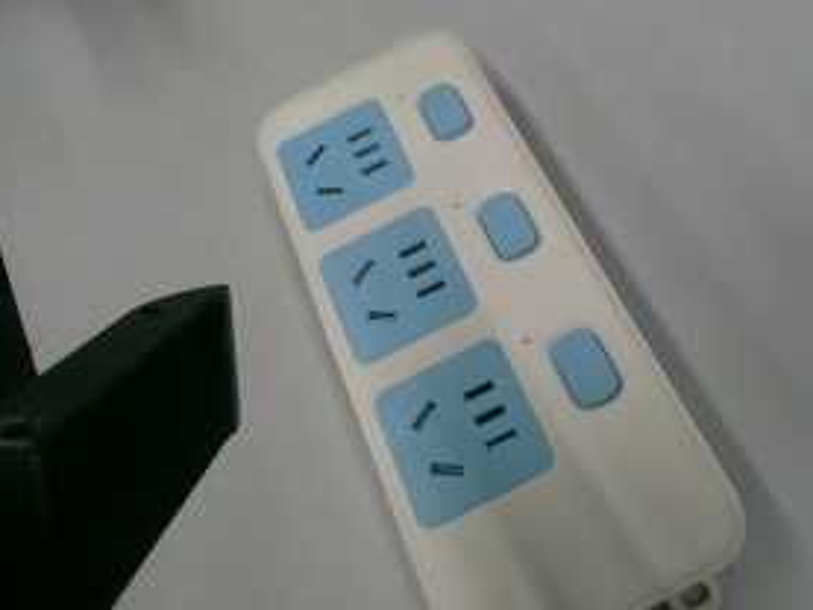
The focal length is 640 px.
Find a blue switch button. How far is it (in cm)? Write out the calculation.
Position in the image: (585, 368)
Edge pixels: (569, 333), (603, 401)
Span in the image = √((603 - 569)² + (401 - 333)²) = 76 px
True span ≈ 1.7 cm
Depth = focal length × true span / span in the image = 640 × 1.7 / 76 = 14.3 cm
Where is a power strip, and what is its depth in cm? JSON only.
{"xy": [564, 500], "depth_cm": 14.0}
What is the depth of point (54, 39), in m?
0.276
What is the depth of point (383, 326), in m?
0.163
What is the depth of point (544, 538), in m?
0.138
